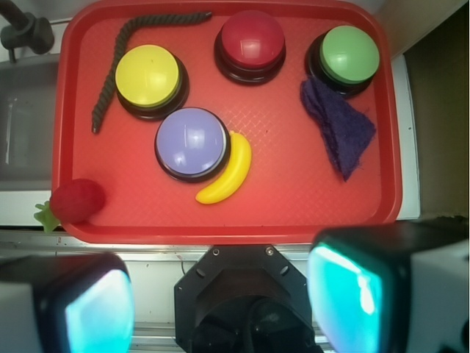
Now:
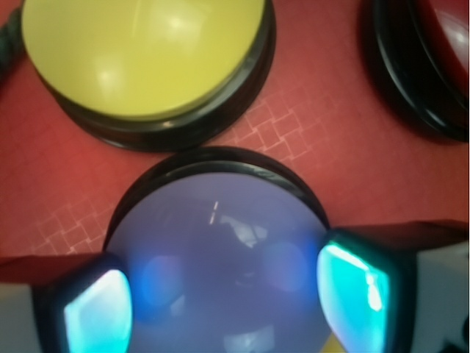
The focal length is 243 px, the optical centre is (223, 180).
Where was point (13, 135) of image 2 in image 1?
[113, 129]
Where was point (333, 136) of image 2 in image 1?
[218, 97]
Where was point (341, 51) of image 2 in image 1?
[212, 70]
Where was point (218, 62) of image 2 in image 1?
[171, 85]
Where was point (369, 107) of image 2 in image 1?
[227, 84]
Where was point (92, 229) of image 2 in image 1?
[149, 151]
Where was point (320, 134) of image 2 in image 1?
[213, 98]
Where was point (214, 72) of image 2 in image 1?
[171, 87]
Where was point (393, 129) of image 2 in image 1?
[238, 88]
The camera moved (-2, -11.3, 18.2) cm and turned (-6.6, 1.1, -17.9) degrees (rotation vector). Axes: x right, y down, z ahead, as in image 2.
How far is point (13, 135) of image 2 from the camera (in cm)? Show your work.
In image 1: (113, 129)
Lens distortion: too large to triangulate
Estimated depth ≈ 9.4 cm
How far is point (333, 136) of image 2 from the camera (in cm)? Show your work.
In image 1: (218, 97)
Lens distortion: small
Without the rotation = (218, 97) rotated by (6.6, -1.1, 17.9) degrees = (245, 67)
Disparity in x = 245 - 333 = -88 px
Pixels from centre = 245 - 223 = 22 px
Depth = (focal length * move right - pixels from centre * move ahead) / disparity = (243 * (-2) - 22 * 18.2) / (-88) = (-486 - 400.4) / (-88) = -886.4 / (-88) = 10.1 cm
